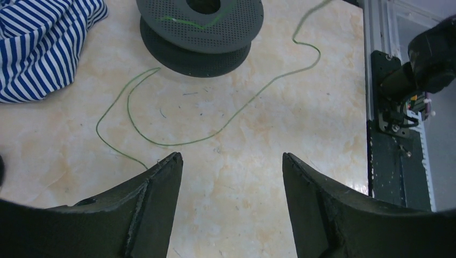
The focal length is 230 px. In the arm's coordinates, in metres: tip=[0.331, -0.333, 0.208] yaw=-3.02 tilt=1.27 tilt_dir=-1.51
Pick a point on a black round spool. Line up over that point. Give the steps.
Black round spool: pixel (198, 32)
Where the gripper would land: (208, 194)
Error right in the image ≈ -0.028 m
Error up in the image ≈ 0.218 m
Image right, in the arm's axes = (cos(yaw), sin(yaw)) = (cos(-3.02), sin(-3.02)) = (-0.993, -0.121)
Image up, in the arm's axes = (-sin(yaw), cos(yaw)) = (0.121, -0.993)
Move = error right · image right + error up · image up = -0.028 · (-0.993, -0.121) + 0.218 · (0.121, -0.993) = (0.054, -0.213) m
Goal = tip + move = (0.331, -0.333) + (0.054, -0.213) = (0.385, -0.546) m
Distance to move = √(0.054² + (-0.213)²) = 0.220 m
Lined up before the move (within 0.02 m)? 0.220 ≥ 0.02, so no
